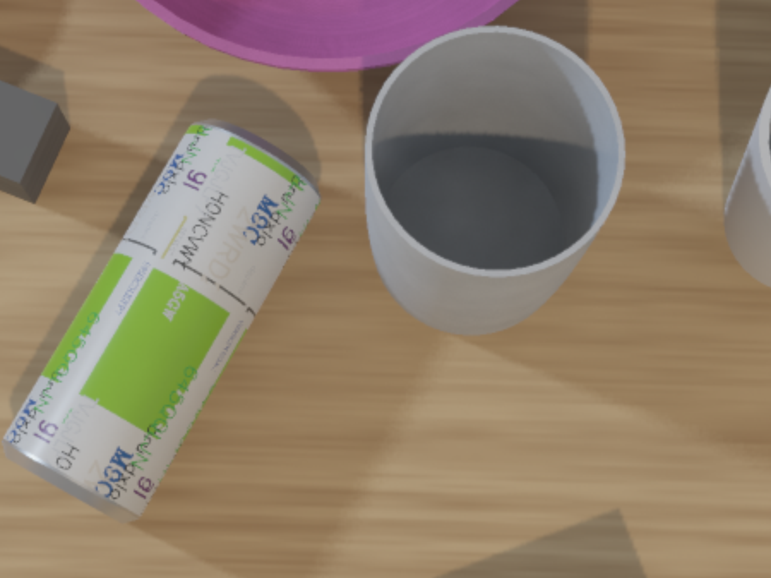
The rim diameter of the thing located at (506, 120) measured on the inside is 0.074 m.
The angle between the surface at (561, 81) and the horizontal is 90°.
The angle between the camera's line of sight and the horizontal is 79°.
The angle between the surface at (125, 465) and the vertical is 50°.
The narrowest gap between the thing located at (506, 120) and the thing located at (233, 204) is 0.017 m.
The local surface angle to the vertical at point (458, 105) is 2°.
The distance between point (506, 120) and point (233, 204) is 0.101 m.
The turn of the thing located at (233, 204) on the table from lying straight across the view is 61°.
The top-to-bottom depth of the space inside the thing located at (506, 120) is 0.119 m.
